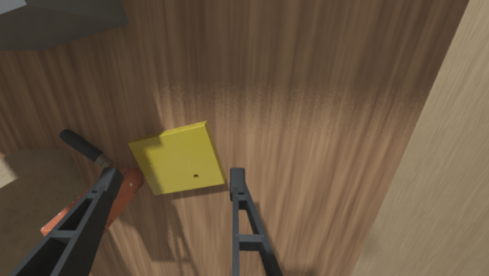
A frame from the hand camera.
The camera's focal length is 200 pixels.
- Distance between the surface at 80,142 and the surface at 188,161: 0.10 metres
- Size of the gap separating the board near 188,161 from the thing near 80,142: 0.03 metres
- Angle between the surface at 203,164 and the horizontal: 0 degrees
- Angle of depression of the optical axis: 66 degrees
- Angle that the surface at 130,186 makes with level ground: 90 degrees
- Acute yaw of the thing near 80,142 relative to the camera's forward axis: 52 degrees
